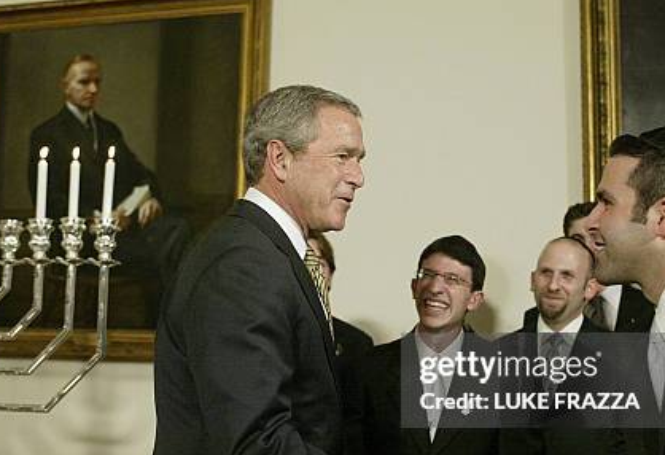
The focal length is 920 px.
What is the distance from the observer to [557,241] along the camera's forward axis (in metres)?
3.10

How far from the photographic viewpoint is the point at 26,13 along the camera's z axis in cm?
430

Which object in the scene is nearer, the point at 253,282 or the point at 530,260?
the point at 253,282

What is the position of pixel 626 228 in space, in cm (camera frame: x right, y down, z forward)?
(59, 0, 186)

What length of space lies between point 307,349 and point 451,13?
2363mm

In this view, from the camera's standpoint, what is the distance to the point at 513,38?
12.5ft

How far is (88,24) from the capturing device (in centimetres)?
424

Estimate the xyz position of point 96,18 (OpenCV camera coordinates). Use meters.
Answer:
(-1.08, -0.96, 4.23)

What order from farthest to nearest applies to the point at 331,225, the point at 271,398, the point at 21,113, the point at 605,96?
the point at 21,113 > the point at 605,96 > the point at 331,225 > the point at 271,398

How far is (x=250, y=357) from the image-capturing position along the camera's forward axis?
68.2 inches

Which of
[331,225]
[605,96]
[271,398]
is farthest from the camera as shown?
[605,96]

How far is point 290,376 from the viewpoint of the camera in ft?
5.83

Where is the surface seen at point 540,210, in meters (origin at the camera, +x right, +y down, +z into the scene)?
(0.82, -0.07, 3.67)

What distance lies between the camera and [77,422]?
13.1 ft

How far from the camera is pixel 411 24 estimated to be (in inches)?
155

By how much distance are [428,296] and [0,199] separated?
85.6 inches

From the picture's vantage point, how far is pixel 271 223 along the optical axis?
200 cm

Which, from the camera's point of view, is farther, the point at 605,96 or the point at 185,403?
the point at 605,96

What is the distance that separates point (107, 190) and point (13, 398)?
1.88 m

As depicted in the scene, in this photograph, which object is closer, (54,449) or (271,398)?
(271,398)

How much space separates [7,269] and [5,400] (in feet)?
5.26

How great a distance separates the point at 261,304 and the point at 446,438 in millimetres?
1067

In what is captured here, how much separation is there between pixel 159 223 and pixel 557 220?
168 cm
